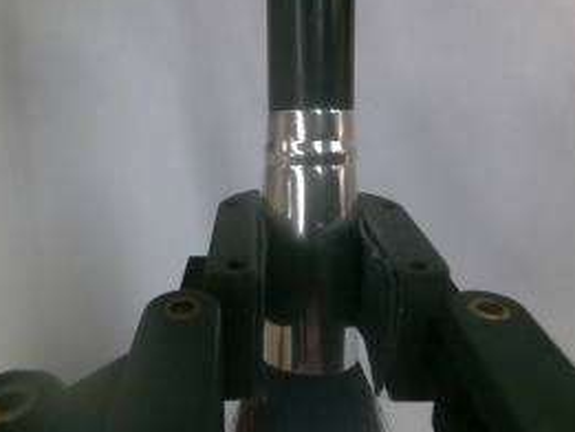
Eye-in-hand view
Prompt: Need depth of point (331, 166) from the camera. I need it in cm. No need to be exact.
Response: 8

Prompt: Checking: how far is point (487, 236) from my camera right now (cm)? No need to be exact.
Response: 19

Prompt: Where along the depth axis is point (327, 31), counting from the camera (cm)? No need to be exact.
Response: 7

